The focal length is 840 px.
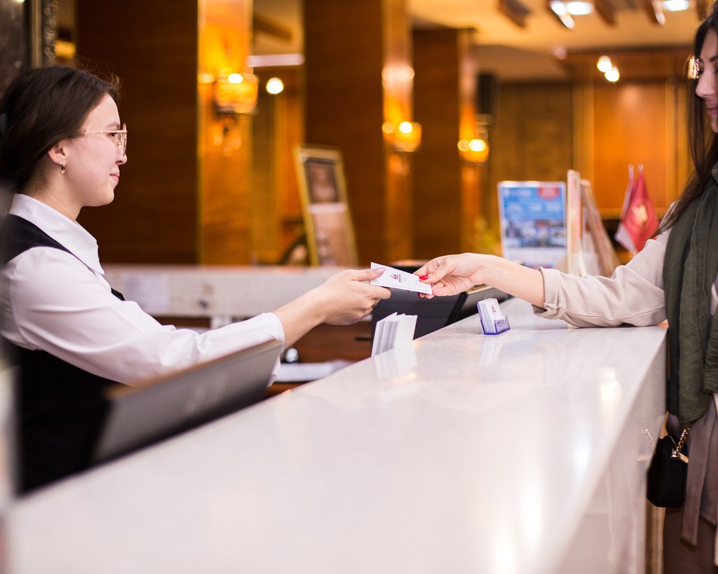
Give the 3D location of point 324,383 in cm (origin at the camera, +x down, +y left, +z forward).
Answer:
(14, 5, 125)

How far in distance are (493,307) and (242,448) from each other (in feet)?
3.50

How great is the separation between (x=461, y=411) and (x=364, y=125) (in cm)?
797

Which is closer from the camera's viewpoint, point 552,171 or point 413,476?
point 413,476

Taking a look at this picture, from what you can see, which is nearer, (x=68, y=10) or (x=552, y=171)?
(x=68, y=10)

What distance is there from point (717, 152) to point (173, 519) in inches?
62.4

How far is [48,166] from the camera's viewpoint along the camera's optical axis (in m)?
1.78

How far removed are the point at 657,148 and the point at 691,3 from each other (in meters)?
5.82

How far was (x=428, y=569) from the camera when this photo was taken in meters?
0.62

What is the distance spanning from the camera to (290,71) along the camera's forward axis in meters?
14.6

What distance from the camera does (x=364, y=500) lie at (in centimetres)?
75

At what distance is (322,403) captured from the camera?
1115 mm

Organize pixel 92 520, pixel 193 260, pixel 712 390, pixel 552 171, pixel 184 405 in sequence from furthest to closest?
pixel 552 171
pixel 193 260
pixel 712 390
pixel 184 405
pixel 92 520

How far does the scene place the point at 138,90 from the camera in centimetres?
686

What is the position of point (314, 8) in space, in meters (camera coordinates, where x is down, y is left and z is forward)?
(-2.94, 0.47, 8.88)

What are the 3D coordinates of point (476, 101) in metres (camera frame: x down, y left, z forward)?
(-3.03, -1.91, 13.73)

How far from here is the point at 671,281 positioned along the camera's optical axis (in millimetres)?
1781

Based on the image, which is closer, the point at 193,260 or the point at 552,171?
the point at 193,260

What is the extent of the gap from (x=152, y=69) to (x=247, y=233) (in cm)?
153

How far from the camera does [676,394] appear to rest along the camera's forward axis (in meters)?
1.77

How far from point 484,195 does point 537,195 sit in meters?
13.4

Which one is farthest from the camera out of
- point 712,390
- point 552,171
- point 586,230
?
point 552,171

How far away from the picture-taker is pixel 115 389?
87 centimetres
